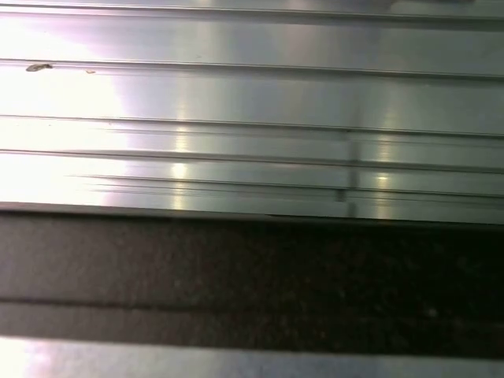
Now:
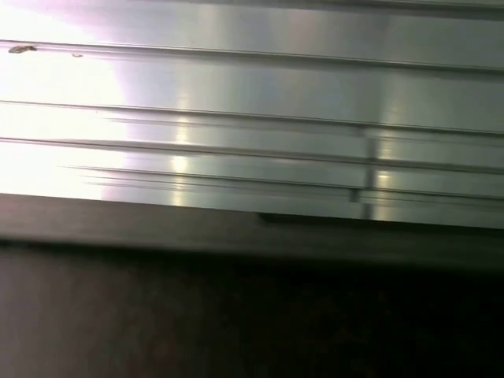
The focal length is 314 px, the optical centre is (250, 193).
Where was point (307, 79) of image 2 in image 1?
[301, 89]
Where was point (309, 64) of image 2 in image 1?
[302, 74]
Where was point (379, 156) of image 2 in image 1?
[370, 158]
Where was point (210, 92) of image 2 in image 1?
[209, 103]
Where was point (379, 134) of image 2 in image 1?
[371, 138]
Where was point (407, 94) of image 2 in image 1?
[397, 101]
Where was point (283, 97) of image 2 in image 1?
[279, 106]
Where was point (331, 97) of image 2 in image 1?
[324, 105]
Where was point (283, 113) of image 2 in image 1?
[279, 121]
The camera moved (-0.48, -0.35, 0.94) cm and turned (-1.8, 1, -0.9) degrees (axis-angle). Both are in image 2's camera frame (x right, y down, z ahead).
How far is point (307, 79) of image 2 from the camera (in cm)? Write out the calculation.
In image 1: (301, 89)
Lens distortion: small
Corrected for the turn = (301, 89) rotated by (1.8, -1, 0.9) degrees = (298, 79)
Shift in x = 298 - 307 = -9 px, too small to triangulate
Estimated depth: about 20.5 cm
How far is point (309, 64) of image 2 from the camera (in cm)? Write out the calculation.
In image 1: (302, 74)
Lens distortion: small
Corrected for the turn = (302, 74) rotated by (1.8, -1, 0.9) degrees = (299, 64)
Shift in x = 299 - 309 = -10 px
Pixels from centre = 299 - 250 = 49 px
Depth = (focal length * move right - pixels from centre * move ahead) / shift = (314 * (-0.48) - 49 * 0.94) / (-10) = (-150.72 - 46.06) / (-10) = -196.78 / (-10) = 19.7 cm
